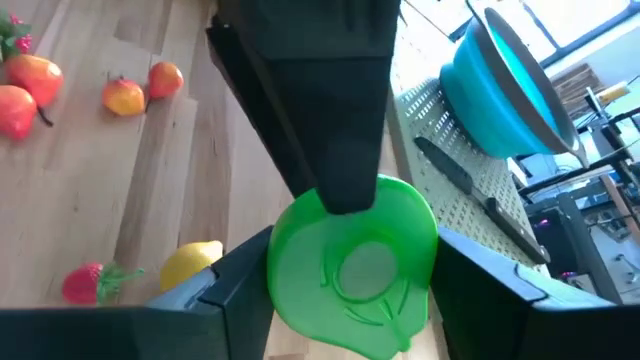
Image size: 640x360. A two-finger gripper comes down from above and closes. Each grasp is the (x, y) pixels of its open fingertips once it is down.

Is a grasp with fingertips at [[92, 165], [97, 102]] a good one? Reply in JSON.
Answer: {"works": false, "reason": "finger_hits_object"}

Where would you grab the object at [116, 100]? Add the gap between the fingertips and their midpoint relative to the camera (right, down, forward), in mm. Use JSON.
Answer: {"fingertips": [[86, 90], [153, 114]], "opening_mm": 53, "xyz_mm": [-182, -68, 285]}

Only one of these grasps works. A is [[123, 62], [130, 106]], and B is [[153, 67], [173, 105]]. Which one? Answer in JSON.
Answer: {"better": "B", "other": "misses"}

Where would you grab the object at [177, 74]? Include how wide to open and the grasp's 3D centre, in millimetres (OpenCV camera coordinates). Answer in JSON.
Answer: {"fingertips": [[135, 74], [187, 99]], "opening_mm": 50, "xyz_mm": [-162, -91, 316]}

